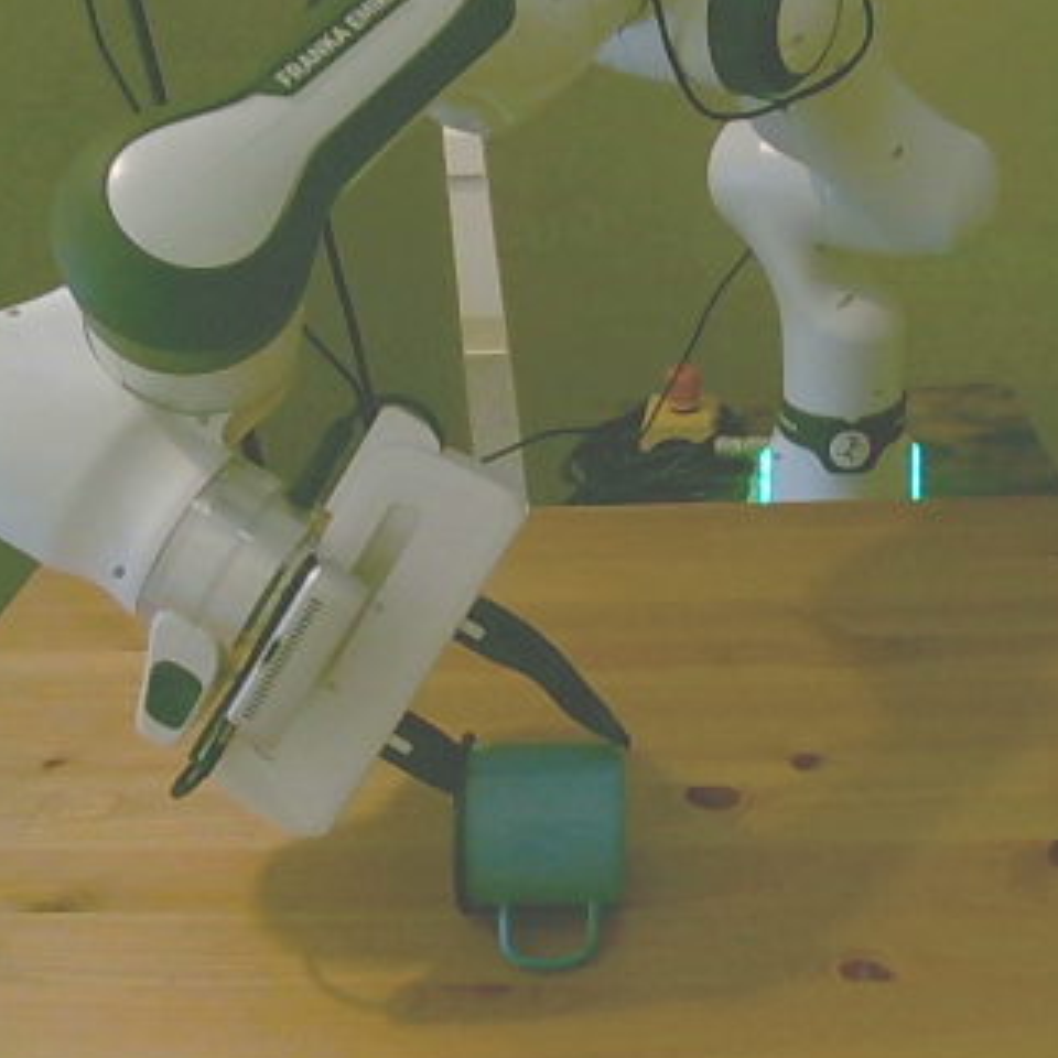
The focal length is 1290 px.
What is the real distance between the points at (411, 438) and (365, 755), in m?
0.15
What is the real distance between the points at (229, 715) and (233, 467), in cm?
11.3
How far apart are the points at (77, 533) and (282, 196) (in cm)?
16.8
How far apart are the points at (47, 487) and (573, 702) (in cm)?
24.5
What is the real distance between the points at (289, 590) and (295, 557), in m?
0.02
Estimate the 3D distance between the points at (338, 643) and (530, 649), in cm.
8.7
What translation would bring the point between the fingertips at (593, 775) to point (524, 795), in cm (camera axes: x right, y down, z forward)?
-3.3, 0.8, -0.8
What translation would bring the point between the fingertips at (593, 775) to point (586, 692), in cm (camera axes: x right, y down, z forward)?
-0.3, -4.1, -1.3
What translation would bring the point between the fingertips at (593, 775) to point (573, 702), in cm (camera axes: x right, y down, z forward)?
-0.8, -3.7, -2.3
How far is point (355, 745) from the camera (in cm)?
60.2
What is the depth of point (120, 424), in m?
0.55
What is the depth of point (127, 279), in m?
0.49
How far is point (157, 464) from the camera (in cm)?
55.5
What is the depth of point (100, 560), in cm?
55.5
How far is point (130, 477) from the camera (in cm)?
54.9
